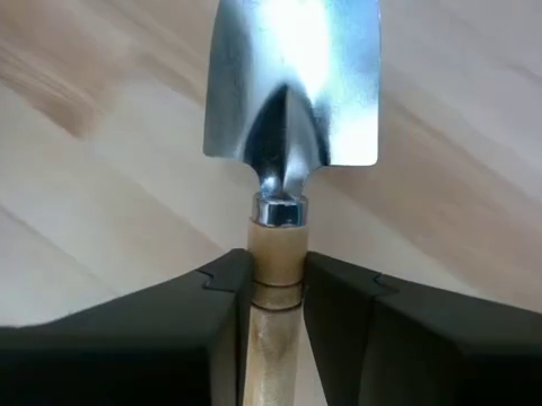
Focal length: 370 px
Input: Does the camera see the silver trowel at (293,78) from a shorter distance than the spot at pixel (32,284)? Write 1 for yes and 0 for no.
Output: 1
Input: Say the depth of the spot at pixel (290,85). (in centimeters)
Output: 9.3
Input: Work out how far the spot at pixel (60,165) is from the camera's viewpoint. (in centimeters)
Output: 13.9
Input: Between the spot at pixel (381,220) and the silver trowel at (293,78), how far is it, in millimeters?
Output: 63
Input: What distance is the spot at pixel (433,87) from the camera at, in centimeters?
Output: 12.3
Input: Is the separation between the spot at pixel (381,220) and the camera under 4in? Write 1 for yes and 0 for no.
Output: 0
